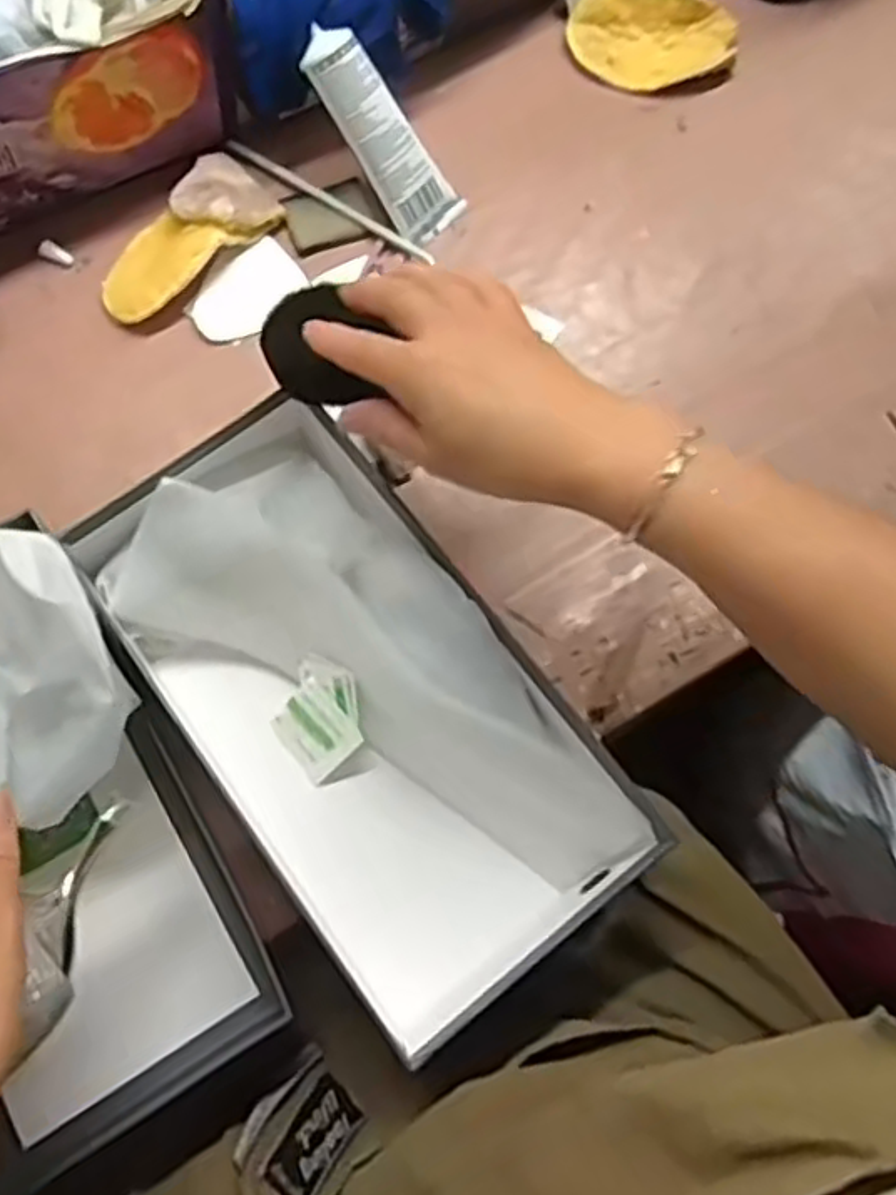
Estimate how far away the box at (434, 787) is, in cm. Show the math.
Opposite edges: (201, 451), (542, 957)
Real size ≈ 32.1 cm
Apparent size = √((542 − 201)² + (957 − 451)²) = 610 px
Focal length ≈ 980 px
Depth = focal length × real size / apparent size = 980 × 32.1 / 610 = 51.6 cm
